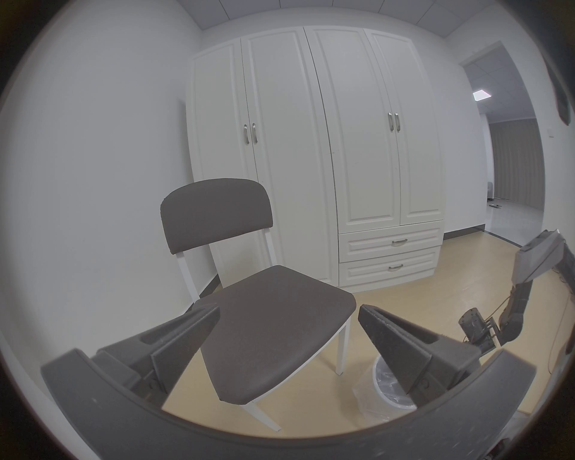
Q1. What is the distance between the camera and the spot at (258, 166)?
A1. Roughly 77.9 cm

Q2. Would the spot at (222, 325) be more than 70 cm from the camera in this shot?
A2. No

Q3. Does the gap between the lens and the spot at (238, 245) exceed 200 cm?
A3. No

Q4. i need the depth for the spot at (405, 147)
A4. Roughly 68.2 cm

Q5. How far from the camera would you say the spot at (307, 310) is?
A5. Roughly 36.0 cm

